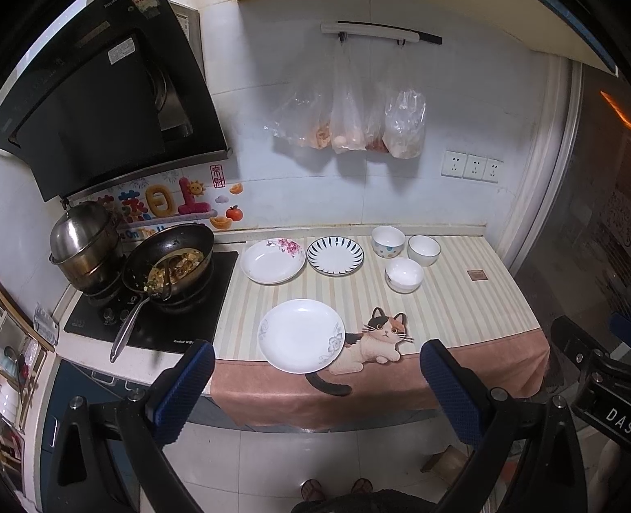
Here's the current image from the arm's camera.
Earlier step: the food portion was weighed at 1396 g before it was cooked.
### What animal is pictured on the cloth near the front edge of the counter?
A cat is pictured on the cloth.

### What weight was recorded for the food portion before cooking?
The recorded weight was 1396 g.

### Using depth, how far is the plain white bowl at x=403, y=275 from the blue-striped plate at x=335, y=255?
~22.9cm.

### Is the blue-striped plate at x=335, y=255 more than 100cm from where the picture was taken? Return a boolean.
False

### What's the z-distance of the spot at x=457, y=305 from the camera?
~63.2cm.

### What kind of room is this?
It is a kitchen.

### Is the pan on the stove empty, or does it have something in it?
The pan has some food in it.

